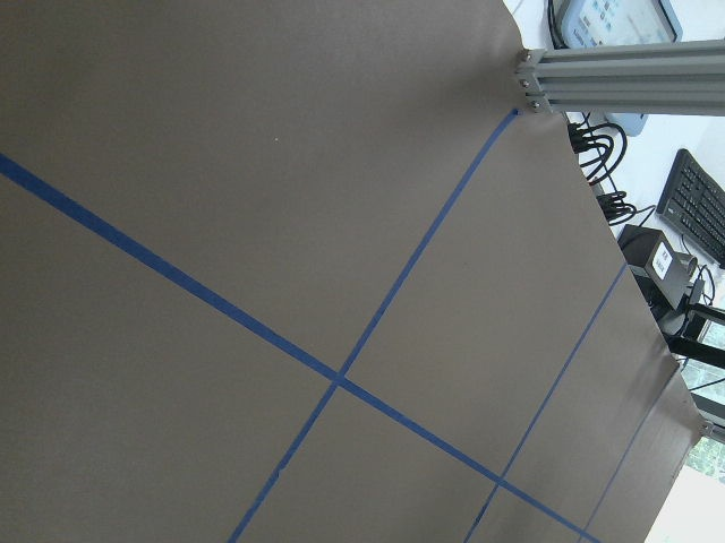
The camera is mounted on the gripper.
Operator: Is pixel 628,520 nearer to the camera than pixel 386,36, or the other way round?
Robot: Pixel 386,36.
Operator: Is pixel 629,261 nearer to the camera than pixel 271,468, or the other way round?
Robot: Pixel 271,468.
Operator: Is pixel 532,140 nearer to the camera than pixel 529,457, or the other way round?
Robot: Pixel 532,140.
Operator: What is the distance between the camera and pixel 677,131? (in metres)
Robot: 1.034 m.
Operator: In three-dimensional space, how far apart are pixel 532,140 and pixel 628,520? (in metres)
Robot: 0.977 m.
